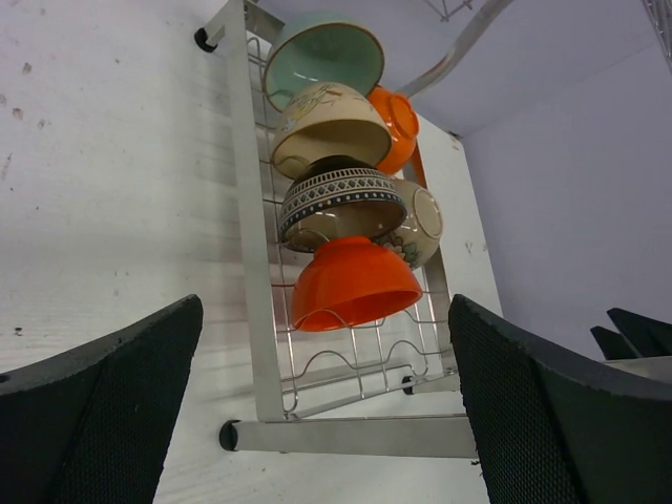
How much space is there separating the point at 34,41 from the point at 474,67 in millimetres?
645

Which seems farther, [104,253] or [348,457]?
[348,457]

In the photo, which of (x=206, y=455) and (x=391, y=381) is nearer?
(x=206, y=455)

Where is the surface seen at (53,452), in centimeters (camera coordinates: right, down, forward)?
(-4.8, 3.2, 6.6)

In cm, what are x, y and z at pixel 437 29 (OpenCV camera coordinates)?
(14.3, -34.0, 61.2)

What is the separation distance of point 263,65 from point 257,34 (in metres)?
0.039

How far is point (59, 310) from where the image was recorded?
260mm

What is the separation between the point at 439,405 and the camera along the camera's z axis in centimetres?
56.1

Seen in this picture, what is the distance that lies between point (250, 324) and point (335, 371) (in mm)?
156

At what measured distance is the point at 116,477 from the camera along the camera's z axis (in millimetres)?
86

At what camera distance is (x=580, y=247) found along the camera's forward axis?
786mm

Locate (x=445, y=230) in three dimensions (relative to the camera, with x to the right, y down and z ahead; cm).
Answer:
(18.5, -4.5, 73.5)

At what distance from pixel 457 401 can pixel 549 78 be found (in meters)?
0.630

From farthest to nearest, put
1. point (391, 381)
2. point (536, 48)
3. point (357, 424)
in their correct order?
point (536, 48) > point (391, 381) > point (357, 424)

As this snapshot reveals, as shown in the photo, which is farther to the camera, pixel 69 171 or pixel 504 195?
pixel 504 195

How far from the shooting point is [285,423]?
27.4 centimetres

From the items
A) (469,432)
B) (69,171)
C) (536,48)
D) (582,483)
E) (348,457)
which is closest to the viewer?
(582,483)

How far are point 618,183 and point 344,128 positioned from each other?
634 mm

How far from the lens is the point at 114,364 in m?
0.086

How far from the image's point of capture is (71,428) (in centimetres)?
7.1

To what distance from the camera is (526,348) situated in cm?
8.6

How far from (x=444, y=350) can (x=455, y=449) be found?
309mm

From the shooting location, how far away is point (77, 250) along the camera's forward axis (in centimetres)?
27.7
